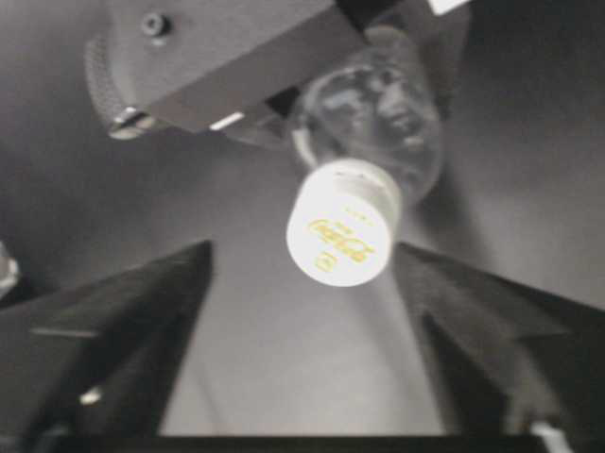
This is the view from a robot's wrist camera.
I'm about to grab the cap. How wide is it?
0.031 m

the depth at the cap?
0.169 m

